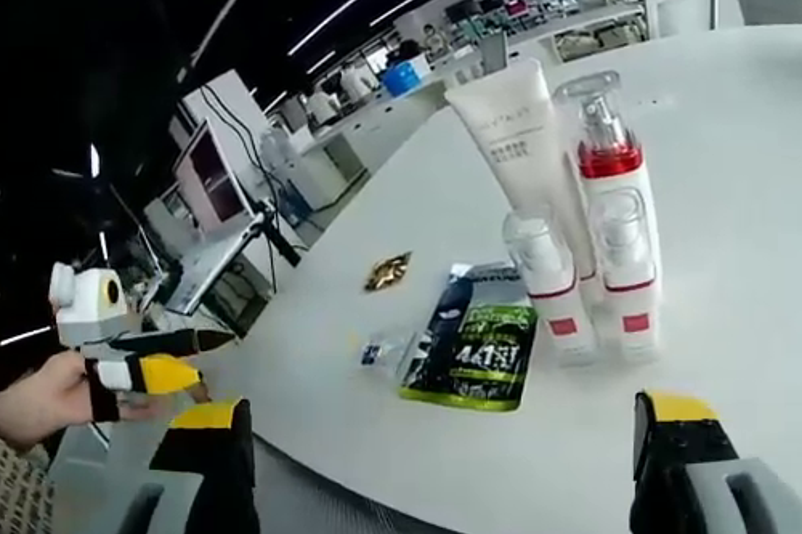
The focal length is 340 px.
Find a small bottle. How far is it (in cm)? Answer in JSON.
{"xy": [534, 242], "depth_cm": 16.0}
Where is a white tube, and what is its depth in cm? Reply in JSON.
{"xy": [506, 111], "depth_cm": 17.8}
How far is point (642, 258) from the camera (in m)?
0.14
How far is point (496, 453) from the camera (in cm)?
19.4
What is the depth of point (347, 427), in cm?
27.3
